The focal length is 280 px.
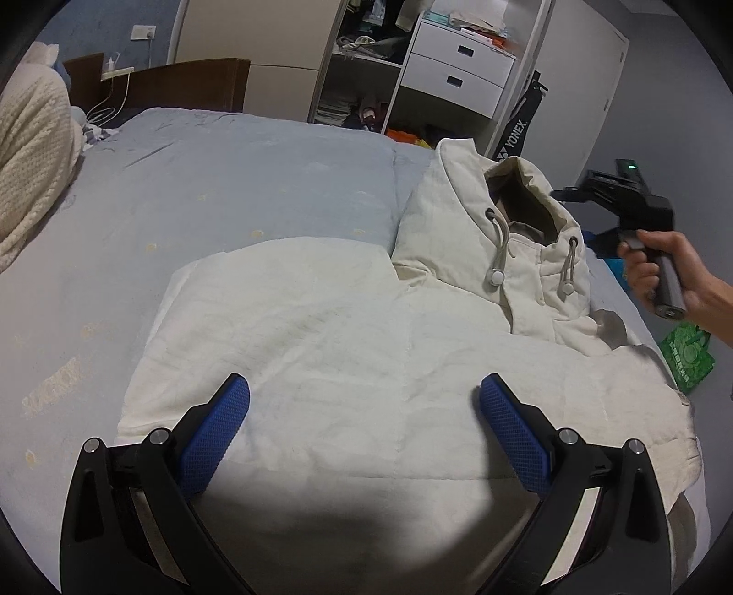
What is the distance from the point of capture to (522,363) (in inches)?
5.90

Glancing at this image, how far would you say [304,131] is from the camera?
1.801ft

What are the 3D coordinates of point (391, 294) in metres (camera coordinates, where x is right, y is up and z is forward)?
(0.014, 0.003, 0.171)

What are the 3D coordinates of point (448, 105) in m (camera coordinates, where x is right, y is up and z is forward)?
(0.485, 1.170, 1.331)

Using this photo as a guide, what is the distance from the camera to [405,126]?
4.828 feet

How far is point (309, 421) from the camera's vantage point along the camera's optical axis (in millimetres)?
99

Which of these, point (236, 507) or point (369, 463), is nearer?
point (236, 507)

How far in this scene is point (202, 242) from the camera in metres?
0.216

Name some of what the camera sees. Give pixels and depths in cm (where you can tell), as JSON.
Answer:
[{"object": "cream knitted blanket", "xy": [27, 160]}, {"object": "pale blue bed", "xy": [205, 183], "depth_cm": 29.5}, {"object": "cream padded hooded jacket", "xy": [348, 338], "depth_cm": 13.3}, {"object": "green bag", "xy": [687, 356]}]

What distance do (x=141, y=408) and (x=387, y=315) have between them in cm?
13.0

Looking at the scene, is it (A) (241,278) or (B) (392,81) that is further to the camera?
(B) (392,81)

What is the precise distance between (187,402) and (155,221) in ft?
0.773

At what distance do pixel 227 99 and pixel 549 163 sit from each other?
2013 mm

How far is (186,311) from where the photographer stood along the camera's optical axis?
11.7cm

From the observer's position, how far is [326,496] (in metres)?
0.078

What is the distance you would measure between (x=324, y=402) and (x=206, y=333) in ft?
0.204

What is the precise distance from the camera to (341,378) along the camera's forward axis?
117 mm
